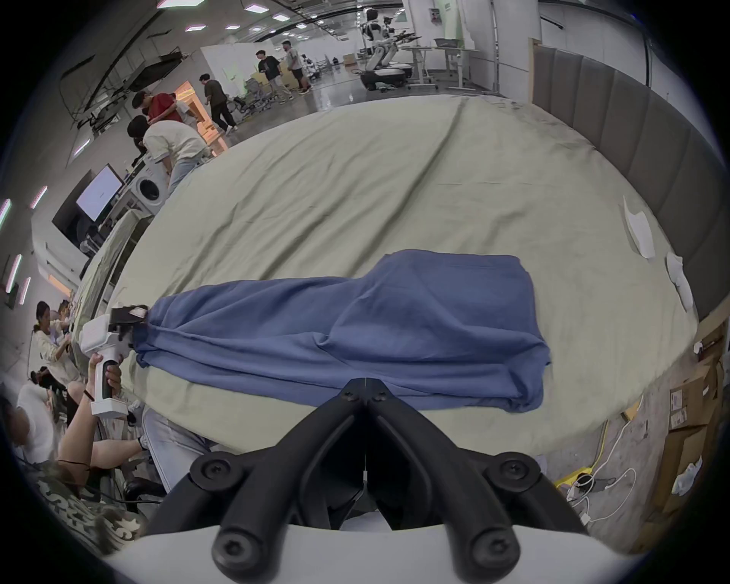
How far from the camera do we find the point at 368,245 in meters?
0.283

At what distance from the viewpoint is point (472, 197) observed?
11.58 inches

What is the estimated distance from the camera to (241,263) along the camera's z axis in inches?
12.78

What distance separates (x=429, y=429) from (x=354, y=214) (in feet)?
1.009

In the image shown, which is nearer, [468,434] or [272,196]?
[468,434]

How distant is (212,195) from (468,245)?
0.726 m

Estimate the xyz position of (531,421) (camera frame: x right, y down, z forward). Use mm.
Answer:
(160, 123, 142)

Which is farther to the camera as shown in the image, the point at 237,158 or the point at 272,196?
the point at 237,158

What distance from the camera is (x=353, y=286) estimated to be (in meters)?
0.232

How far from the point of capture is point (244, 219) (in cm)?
39.1

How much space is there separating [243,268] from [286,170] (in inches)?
11.95

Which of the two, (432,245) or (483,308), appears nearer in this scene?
(483,308)

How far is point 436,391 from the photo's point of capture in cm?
17.6

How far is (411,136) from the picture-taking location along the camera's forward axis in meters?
0.432

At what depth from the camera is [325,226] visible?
0.320m

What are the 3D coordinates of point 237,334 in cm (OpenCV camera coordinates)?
(-16.5, 5.4, 24.4)

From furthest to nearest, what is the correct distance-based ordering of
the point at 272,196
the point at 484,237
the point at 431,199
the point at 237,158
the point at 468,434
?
the point at 237,158
the point at 272,196
the point at 431,199
the point at 484,237
the point at 468,434

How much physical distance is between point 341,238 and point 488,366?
0.797 ft

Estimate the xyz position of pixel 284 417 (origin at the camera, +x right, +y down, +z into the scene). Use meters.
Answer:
(-0.086, 0.134, 0.197)

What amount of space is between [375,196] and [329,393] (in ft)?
0.964

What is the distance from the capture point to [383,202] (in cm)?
32.0

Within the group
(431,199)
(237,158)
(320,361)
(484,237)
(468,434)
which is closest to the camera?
(468,434)

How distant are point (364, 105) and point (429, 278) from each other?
35.06 inches
